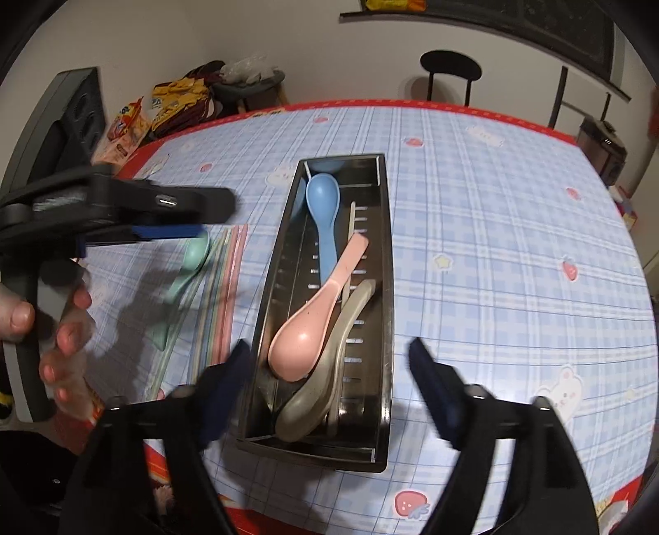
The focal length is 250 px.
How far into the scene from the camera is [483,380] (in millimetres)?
159

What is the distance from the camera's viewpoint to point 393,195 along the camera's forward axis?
0.896ft

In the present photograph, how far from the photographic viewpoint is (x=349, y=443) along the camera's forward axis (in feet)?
0.511

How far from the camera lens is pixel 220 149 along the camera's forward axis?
42.5cm

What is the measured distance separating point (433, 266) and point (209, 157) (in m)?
0.443

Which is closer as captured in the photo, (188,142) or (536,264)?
(536,264)

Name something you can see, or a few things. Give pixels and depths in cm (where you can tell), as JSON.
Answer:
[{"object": "blue spoon", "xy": [323, 206], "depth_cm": 26.0}, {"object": "pale chopstick", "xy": [351, 231], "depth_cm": 25.3}, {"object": "table", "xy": [515, 231], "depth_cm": 22.0}, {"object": "beige spoon", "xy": [321, 387], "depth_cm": 16.7}, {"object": "green spoon", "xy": [194, 255], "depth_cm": 27.5}, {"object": "black stool", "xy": [451, 68]}]

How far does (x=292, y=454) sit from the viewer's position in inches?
4.87

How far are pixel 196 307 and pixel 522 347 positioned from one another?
12.52 inches

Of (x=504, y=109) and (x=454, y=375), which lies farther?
(x=504, y=109)

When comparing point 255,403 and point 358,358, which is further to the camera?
point 358,358

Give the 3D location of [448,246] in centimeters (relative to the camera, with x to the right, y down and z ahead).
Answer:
(11.7, -2.6, 22.6)

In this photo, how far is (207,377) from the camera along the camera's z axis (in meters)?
0.083

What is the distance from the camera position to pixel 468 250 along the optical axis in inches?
8.65

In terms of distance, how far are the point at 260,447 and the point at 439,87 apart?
1.331 metres

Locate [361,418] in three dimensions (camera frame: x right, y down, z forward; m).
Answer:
(0.025, 0.108, 0.166)

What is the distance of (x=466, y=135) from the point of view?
32.0cm

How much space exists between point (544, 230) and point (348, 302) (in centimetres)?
24.6
